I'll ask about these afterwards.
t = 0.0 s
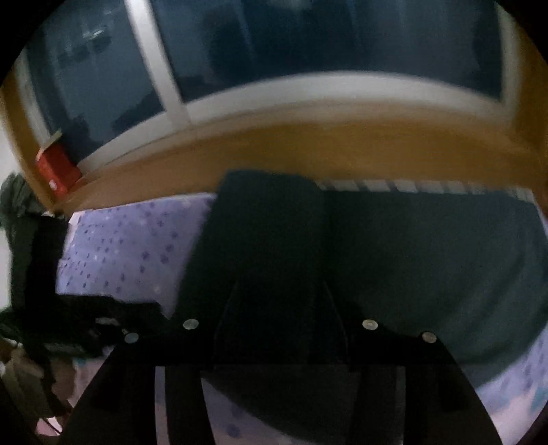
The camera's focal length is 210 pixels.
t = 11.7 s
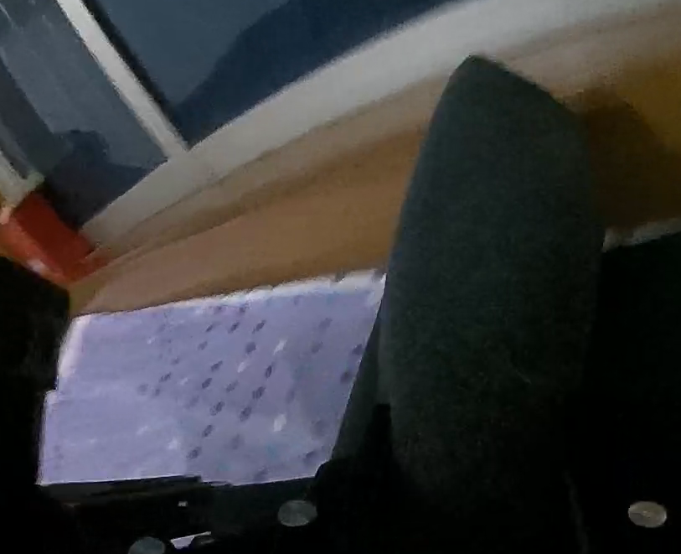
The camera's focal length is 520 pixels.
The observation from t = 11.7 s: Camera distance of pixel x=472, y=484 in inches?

3.9

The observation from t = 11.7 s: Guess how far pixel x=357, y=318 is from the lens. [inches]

13.6

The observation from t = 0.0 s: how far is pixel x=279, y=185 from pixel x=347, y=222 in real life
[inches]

2.8

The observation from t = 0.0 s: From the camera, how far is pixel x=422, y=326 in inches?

5.0

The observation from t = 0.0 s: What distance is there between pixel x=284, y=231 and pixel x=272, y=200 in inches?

1.2

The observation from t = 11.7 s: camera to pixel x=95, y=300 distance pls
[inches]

30.8

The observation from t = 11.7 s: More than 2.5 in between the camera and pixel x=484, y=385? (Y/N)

Y

